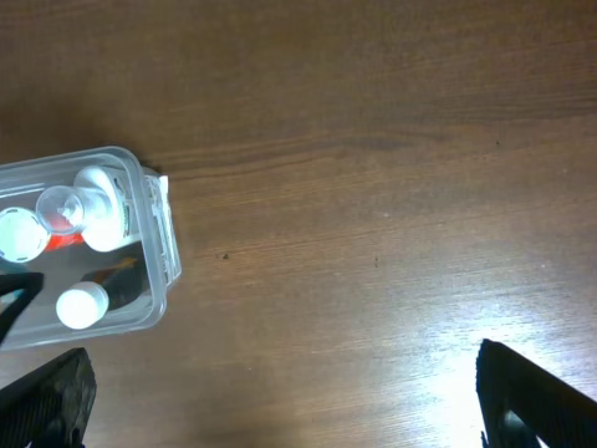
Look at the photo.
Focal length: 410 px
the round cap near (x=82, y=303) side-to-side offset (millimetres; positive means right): -129
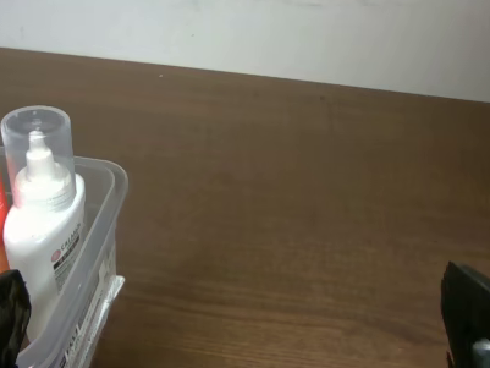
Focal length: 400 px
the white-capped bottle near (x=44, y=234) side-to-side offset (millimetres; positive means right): -85
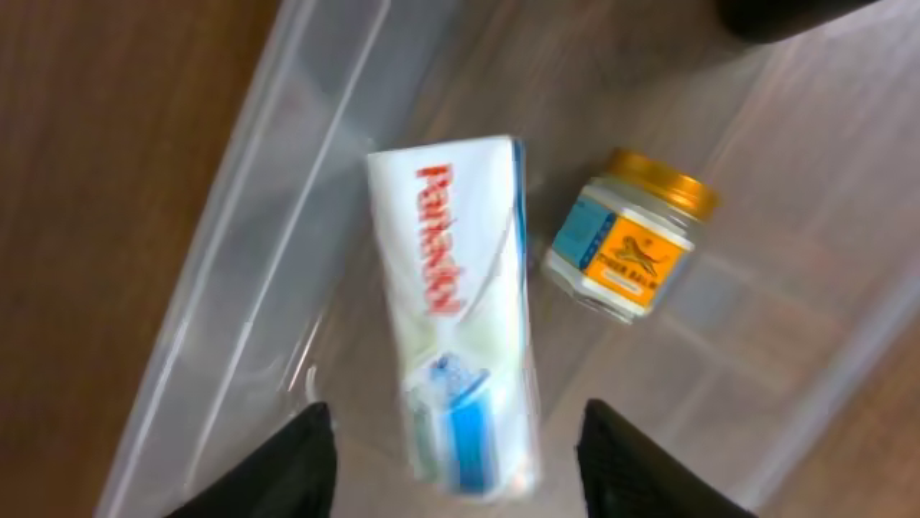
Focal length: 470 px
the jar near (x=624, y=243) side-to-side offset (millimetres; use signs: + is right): +51
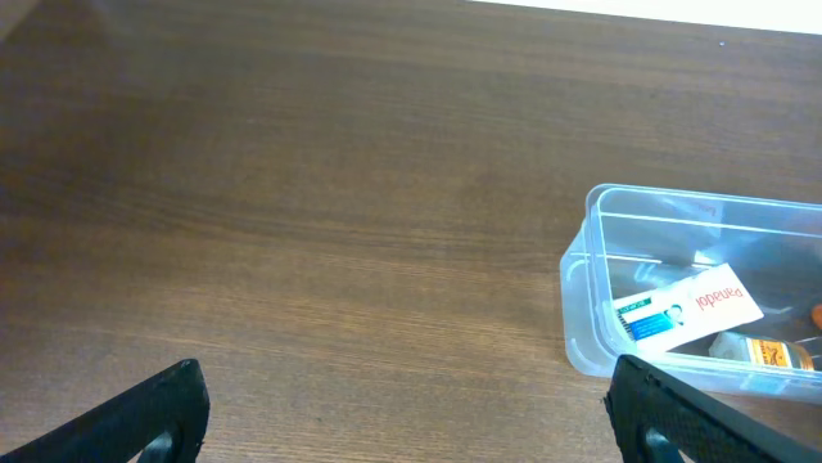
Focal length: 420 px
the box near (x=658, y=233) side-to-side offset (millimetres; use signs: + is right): +210
